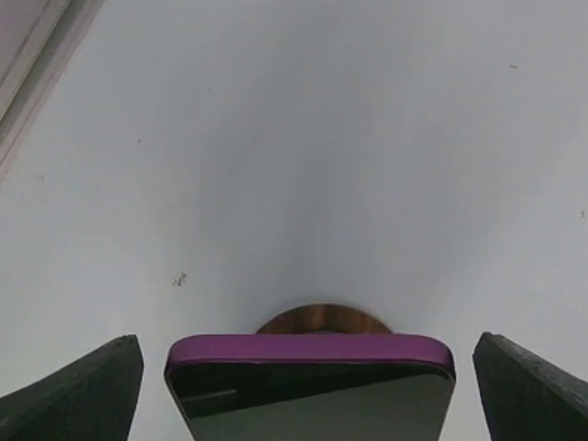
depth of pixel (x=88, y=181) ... 11.6 inches
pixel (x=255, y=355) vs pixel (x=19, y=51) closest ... pixel (x=255, y=355)
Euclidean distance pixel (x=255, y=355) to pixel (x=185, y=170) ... 6.9 inches
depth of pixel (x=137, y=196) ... 11.5 inches
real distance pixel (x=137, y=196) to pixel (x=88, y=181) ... 1.0 inches
